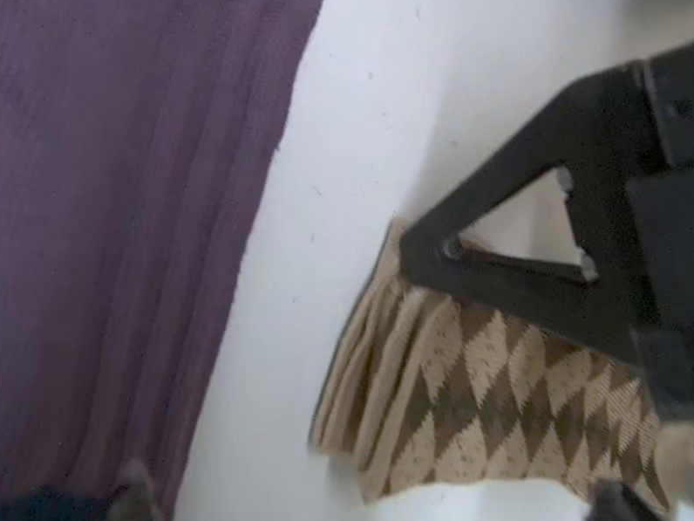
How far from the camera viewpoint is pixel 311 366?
0.19 metres

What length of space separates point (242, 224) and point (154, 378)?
41mm

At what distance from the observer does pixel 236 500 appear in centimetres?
18.1

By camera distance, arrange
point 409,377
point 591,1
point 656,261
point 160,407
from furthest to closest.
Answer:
point 591,1 > point 409,377 > point 160,407 > point 656,261

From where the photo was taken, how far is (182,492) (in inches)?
6.64

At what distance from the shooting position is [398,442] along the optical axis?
20.7cm

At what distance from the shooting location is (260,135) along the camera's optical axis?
0.504 ft

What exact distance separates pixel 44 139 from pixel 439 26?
137 millimetres

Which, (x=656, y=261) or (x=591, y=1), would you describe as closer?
(x=656, y=261)

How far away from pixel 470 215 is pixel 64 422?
11.1 cm

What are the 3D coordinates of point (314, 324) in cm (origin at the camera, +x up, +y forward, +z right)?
(-1.7, 18.7, -0.9)

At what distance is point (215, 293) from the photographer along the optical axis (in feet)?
0.50

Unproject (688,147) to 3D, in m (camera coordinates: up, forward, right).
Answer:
(0.023, 0.119, 0.072)

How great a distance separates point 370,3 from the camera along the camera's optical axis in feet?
0.58

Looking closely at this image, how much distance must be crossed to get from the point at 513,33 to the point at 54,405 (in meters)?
0.20

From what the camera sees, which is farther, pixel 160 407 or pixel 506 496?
pixel 506 496

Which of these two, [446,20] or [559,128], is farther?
[446,20]

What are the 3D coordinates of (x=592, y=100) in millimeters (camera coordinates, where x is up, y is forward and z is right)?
(36, 135, 59)

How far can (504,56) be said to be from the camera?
227 millimetres

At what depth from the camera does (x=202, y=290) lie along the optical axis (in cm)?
15.0

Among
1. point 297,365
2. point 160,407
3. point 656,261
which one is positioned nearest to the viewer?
point 656,261

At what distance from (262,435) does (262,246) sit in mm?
54

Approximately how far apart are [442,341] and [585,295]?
0.07m
